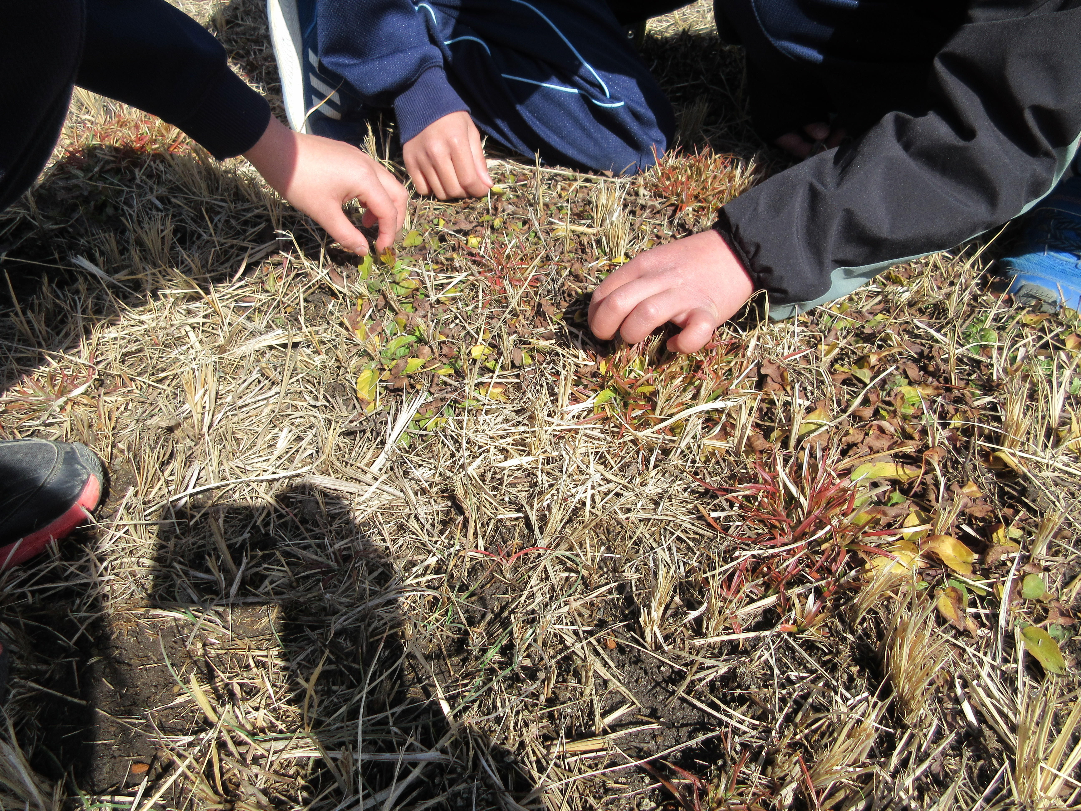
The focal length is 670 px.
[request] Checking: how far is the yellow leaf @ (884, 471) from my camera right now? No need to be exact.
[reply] Depth: 40 centimeters.
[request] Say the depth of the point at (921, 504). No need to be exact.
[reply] Roughly 39 centimeters.
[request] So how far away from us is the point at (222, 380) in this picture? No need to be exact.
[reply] That's 44 centimeters.
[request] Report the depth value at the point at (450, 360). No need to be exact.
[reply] The depth is 44 centimeters.
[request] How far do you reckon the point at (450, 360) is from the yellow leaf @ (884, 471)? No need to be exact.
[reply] It comes to 28 centimeters.
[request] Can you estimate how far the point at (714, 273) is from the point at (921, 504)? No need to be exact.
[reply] Close to 18 centimeters.
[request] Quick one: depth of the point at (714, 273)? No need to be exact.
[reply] Estimated at 43 centimeters.
